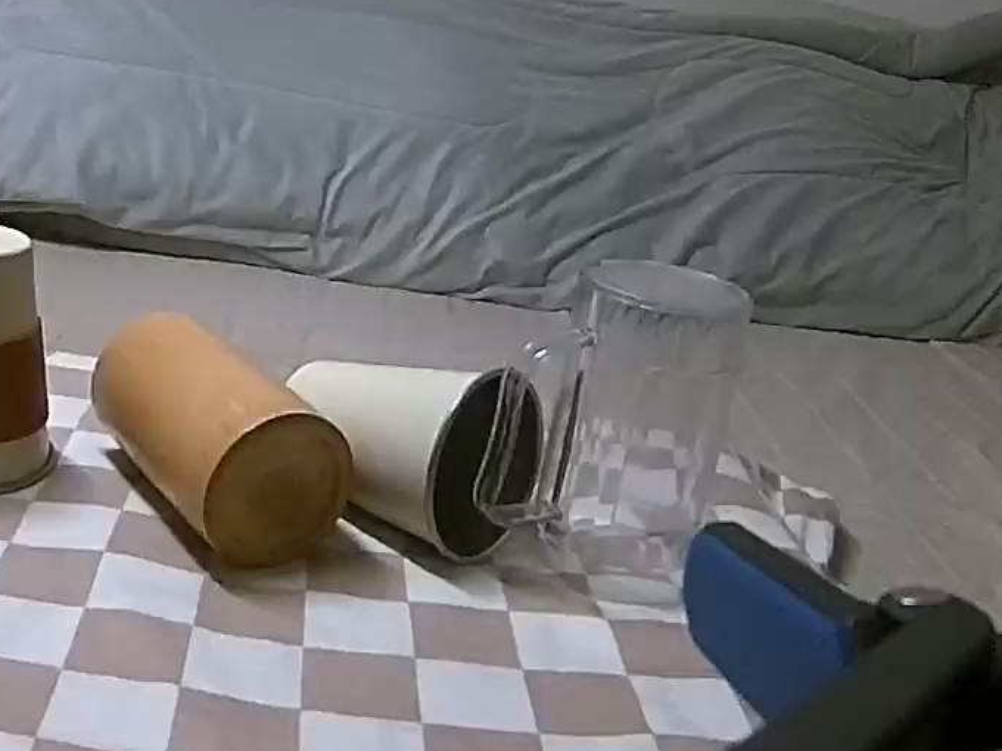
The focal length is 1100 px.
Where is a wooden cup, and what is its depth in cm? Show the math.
Location: (212, 432)
Edge pixels: (170, 500), (265, 376)
Span in pixels = √((265 − 170)² + (500 − 376)²) = 156 px
Physical span ≈ 6.2 cm
Depth = focal length × physical span / span in pixels = 1100 × 6.2 / 156 = 43.7 cm
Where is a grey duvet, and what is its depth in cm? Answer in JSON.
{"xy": [360, 112], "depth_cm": 121.7}
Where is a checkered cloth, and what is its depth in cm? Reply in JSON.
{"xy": [360, 683], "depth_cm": 35.3}
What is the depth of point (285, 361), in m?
0.885
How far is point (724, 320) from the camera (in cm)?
40.9
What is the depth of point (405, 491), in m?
0.429
